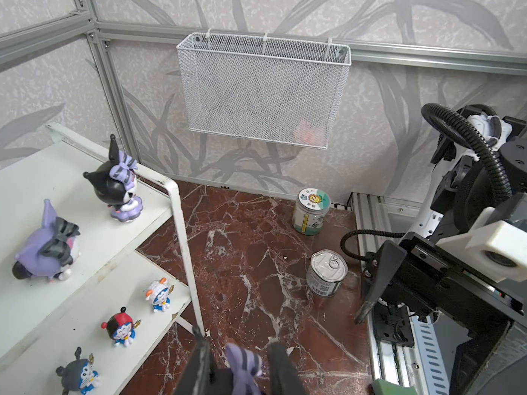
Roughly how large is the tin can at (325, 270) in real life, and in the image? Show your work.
Real span ~ 9.4 cm
Edges: (315, 293), (335, 252)
Span in the image = sqrt((335 - 315)**2 + (293 - 252)**2) = 46 px
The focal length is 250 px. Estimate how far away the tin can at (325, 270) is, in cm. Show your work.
Depth = focal length * real span / span in the image = 250 * 9.4 / 46 = 51.1 cm
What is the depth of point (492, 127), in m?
0.371
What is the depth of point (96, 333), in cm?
33.8
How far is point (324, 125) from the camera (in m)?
0.560
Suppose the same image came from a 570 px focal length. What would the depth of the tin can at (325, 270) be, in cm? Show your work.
Depth = focal length * real span / span in the image = 570 * 9.4 / 46 = 116.5 cm
